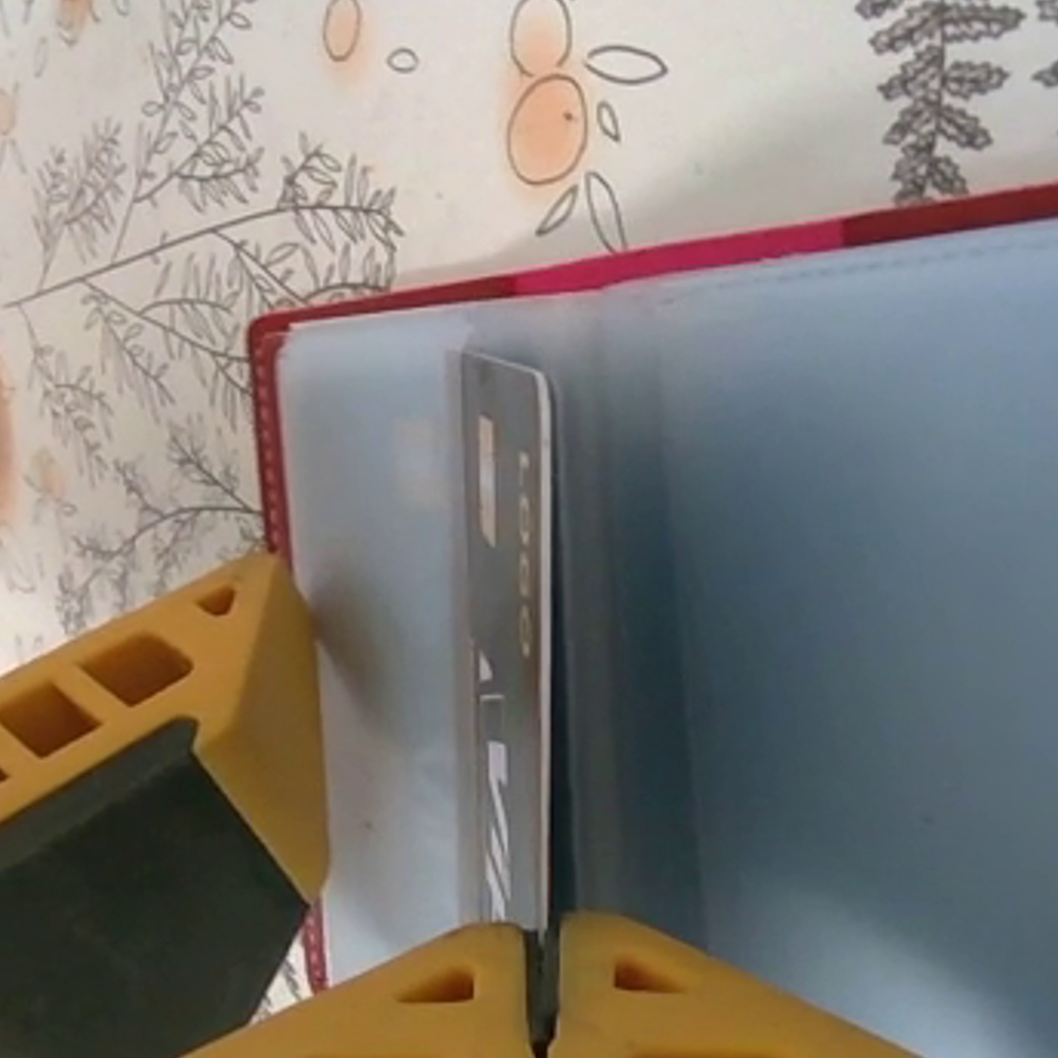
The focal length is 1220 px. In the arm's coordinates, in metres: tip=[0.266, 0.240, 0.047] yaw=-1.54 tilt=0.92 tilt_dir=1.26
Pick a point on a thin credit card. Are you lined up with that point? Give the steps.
Thin credit card: pixel (509, 622)
Spot straight below the gripper: (799, 873)
Error right in the picture ≈ -0.027 m
Error up in the picture ≈ 0.021 m
Picture right, in the arm's axes = (cos(yaw), sin(yaw)) = (cos(-1.54), sin(-1.54)) = (0.031, -1.000)
Picture up, in the arm's axes = (-sin(yaw), cos(yaw)) = (1.000, 0.031)
Move = error right × picture right + error up × picture up = -0.027 × (0.031, -1.000) + 0.021 × (1.000, 0.031) = (0.020, 0.028) m
New position = tip + move = (0.266, 0.240) + (0.020, 0.028) = (0.286, 0.268) m
Length of the move = √(0.020² + 0.028²) = 0.034 m
Lined up (within 0.02 m)? 0.034 ≥ 0.02, so no
